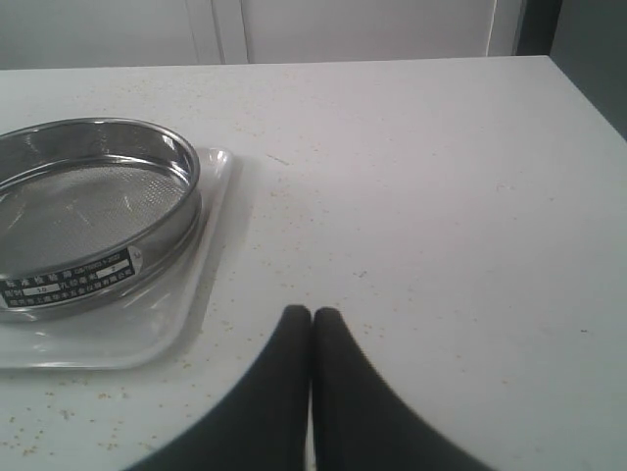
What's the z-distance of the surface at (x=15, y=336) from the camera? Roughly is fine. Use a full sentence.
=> The camera is separated from the surface at (x=15, y=336) by 13 in.
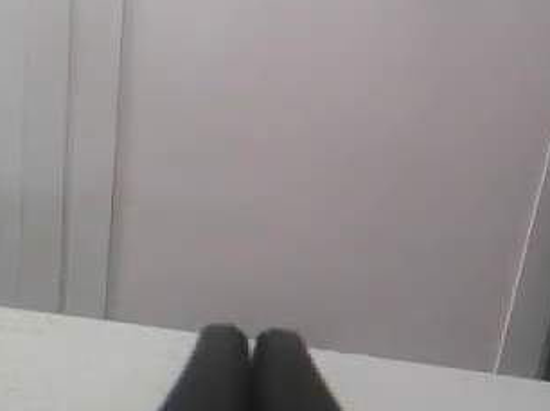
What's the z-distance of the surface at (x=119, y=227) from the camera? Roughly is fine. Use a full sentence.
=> The camera is separated from the surface at (x=119, y=227) by 44 in.
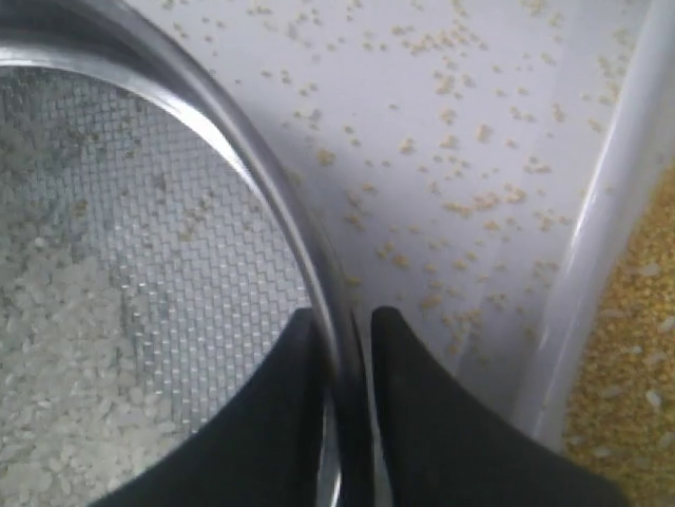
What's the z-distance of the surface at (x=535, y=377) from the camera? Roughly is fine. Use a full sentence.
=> The camera is separated from the surface at (x=535, y=377) by 5 in.
